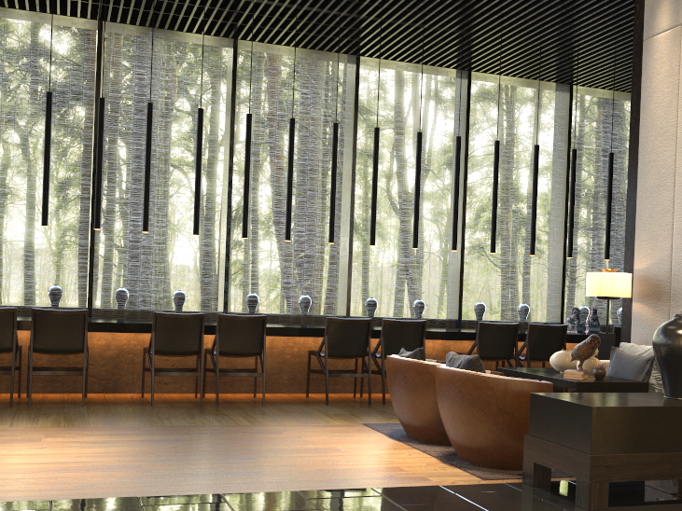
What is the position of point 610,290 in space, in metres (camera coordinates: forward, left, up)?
(7.04, -2.29, -0.30)

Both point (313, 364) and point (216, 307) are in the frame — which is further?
point (216, 307)

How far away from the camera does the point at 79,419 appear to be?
6.28 m

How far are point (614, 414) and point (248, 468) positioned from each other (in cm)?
205

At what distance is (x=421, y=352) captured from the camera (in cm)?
583

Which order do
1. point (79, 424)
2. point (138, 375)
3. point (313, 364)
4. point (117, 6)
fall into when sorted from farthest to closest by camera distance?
point (117, 6), point (313, 364), point (138, 375), point (79, 424)

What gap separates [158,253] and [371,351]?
14.6m

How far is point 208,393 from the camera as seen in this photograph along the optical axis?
8.17 meters

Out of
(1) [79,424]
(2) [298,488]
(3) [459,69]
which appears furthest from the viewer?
(3) [459,69]

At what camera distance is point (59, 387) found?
774cm

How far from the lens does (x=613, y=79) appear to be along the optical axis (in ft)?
35.5

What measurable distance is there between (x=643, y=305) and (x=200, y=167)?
4.37 m

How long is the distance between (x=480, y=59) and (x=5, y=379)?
6.47 meters

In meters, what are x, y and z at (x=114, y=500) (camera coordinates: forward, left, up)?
(3.87, 1.08, -1.17)

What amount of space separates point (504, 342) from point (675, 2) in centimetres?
348

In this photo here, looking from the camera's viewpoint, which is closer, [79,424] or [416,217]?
[79,424]

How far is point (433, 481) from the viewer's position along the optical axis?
458cm

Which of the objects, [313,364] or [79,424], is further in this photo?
[313,364]

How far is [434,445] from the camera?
5733 millimetres

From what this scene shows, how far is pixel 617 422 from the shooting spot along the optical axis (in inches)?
162

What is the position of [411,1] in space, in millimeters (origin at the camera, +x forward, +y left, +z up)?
(8233, -692, 2477)

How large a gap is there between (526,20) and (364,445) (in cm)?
518

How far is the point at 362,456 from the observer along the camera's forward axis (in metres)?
5.24
